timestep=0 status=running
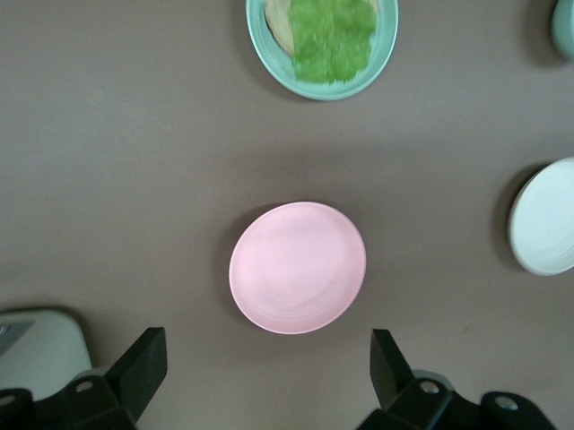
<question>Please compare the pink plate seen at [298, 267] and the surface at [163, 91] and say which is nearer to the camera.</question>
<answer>the surface at [163, 91]</answer>
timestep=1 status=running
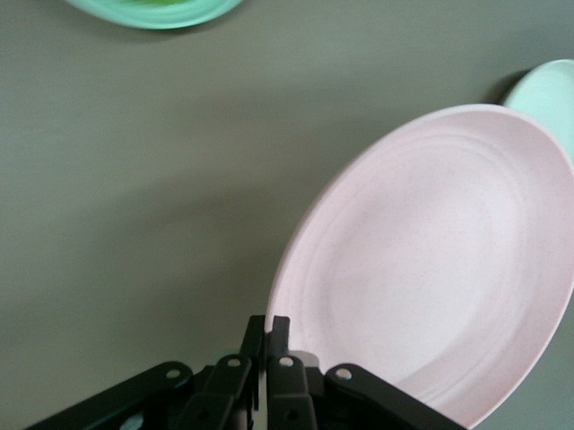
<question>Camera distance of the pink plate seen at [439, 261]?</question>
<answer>7.4 in</answer>
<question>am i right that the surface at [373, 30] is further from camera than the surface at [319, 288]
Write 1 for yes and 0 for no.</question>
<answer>1</answer>
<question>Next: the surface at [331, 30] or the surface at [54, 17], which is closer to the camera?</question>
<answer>the surface at [54, 17]</answer>
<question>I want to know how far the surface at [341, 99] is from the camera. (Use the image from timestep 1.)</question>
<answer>14.1 in</answer>
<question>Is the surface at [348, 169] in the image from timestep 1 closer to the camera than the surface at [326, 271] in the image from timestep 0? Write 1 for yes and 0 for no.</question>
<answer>1</answer>
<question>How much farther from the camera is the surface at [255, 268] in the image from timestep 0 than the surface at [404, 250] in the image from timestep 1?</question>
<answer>12.5 in</answer>
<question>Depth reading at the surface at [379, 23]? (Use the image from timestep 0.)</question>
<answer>18.0 in</answer>
